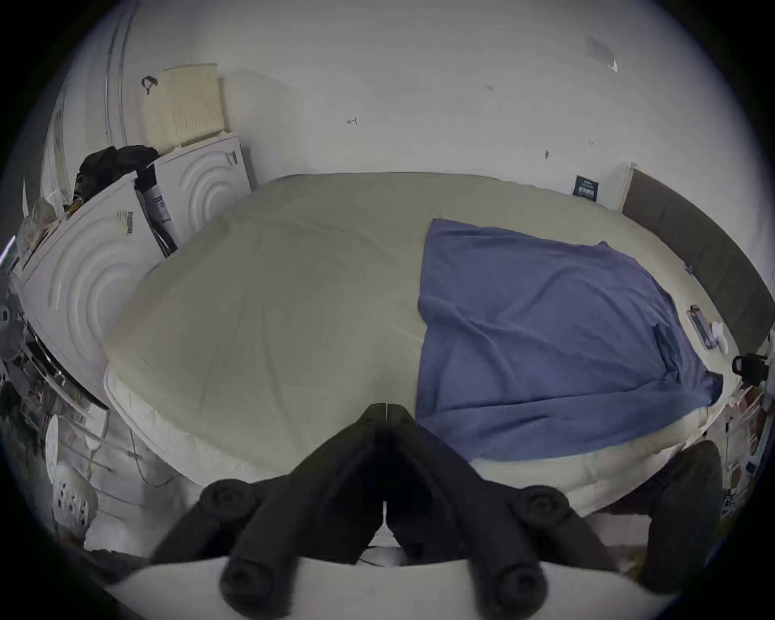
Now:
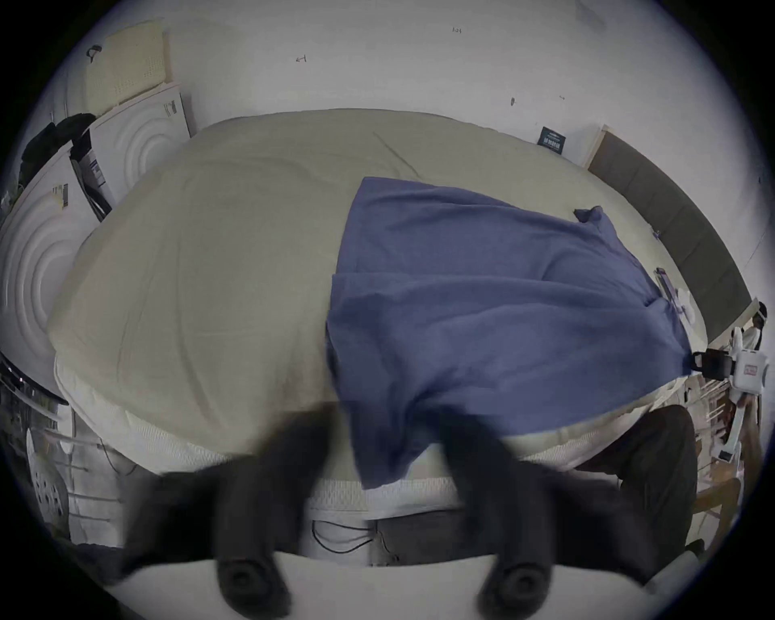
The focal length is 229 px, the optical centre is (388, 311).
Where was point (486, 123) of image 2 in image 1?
[524, 178]
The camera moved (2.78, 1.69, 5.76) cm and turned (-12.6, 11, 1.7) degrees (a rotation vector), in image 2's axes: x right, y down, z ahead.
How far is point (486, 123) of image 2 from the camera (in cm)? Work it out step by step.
In image 1: (524, 178)
Lens distortion: too large to triangulate
Depth by eye ≈ 79.4 cm
